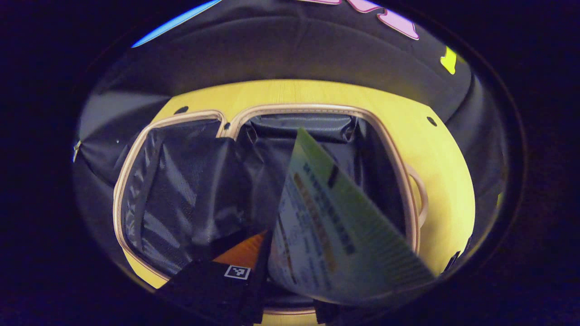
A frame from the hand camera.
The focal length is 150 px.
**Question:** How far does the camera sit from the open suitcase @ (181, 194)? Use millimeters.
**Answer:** 154 millimeters.

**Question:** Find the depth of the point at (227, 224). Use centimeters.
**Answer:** 13.5 centimeters.

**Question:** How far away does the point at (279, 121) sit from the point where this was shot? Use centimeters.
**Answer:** 21.8 centimeters.

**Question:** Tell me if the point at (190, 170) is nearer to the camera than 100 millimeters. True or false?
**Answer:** False.

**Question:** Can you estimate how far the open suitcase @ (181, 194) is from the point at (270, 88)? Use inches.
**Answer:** 14.5 inches.

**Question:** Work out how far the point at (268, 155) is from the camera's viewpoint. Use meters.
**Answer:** 0.232 meters.

